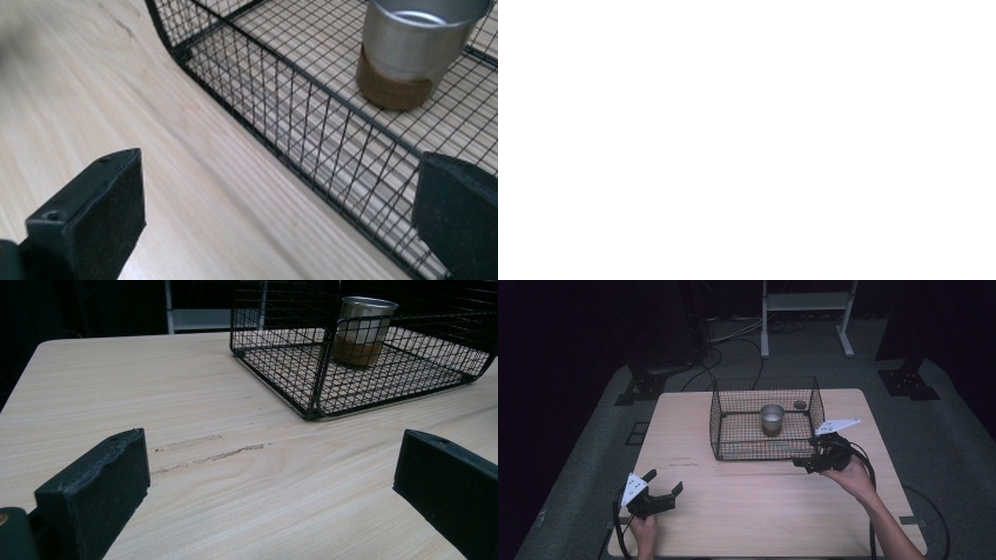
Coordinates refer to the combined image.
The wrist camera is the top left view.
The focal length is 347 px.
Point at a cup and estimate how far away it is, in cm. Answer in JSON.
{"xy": [417, 30], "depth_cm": 21.3}
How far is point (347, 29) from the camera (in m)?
0.349
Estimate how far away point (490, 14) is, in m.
0.340
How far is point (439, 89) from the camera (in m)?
0.293
